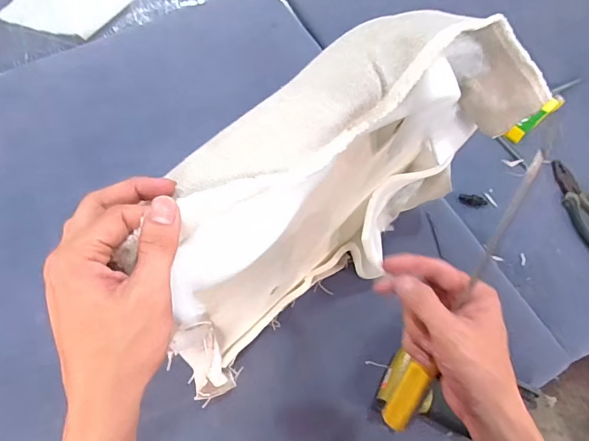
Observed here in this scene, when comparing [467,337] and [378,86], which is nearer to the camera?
[467,337]

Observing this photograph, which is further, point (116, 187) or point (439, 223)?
point (439, 223)

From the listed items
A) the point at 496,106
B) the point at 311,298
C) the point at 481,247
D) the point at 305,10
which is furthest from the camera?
the point at 305,10

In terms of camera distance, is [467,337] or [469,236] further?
[469,236]

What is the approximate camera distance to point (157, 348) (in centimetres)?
23.4

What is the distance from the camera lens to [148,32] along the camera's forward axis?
1.044 metres

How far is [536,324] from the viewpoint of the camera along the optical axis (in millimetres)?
672

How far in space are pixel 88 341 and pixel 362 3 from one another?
1.121 metres

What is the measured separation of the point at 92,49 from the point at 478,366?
1.028 m

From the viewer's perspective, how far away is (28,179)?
82.4 cm

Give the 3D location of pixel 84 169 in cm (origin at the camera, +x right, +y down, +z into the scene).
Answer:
(-40.9, -9.9, 84.8)

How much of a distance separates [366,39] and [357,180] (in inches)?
7.12

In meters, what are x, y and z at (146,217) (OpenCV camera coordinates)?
(-0.089, -0.002, 0.260)

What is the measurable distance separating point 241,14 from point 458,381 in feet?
3.186

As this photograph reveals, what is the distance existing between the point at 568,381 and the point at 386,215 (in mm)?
1070

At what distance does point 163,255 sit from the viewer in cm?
24.6

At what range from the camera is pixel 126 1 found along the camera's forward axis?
1.261 metres

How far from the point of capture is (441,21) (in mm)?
354

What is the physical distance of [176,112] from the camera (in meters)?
0.913

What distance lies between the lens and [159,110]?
918 millimetres

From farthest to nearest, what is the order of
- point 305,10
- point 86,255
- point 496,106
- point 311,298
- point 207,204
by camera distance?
point 305,10
point 311,298
point 496,106
point 207,204
point 86,255

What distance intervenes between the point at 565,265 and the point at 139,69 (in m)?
0.922

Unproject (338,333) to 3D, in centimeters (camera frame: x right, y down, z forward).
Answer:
(6.4, 16.7, 64.3)
